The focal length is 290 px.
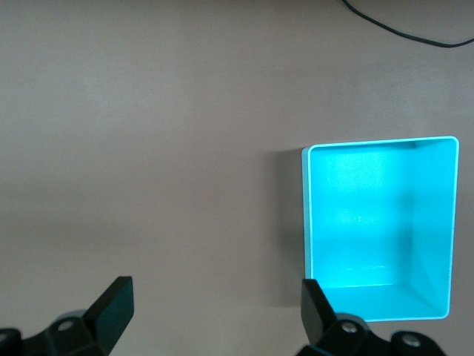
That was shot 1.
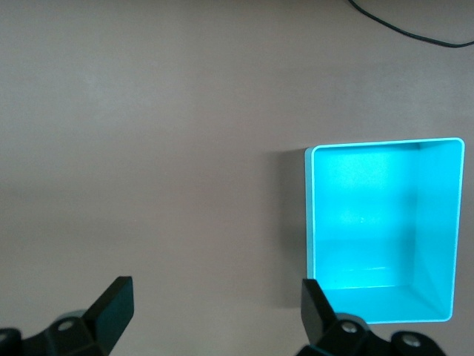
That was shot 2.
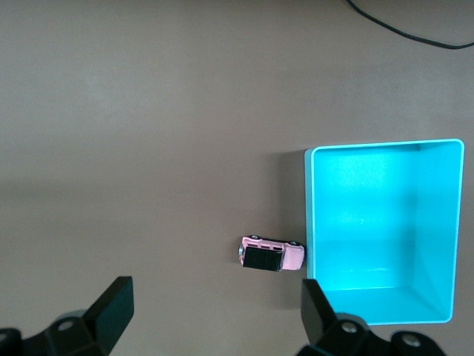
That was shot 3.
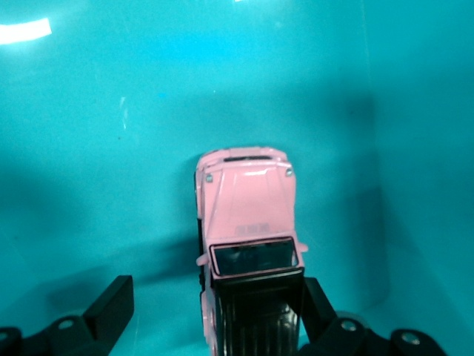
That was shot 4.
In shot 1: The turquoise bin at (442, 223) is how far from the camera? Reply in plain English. The turquoise bin at (442, 223) has a depth from the camera of 0.493 metres.
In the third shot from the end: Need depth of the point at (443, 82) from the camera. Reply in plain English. From the lens, the point at (443, 82) is about 0.525 metres away.
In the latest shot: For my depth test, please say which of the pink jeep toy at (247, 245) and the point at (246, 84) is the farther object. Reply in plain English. Seen from the camera, of the pink jeep toy at (247, 245) and the point at (246, 84) the further one is the point at (246, 84).
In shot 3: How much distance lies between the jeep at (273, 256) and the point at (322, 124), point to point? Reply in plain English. The jeep at (273, 256) and the point at (322, 124) are 0.266 metres apart.
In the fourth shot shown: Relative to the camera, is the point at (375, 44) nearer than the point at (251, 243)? No
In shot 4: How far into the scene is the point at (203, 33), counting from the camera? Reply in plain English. The depth of the point at (203, 33) is 0.153 metres.
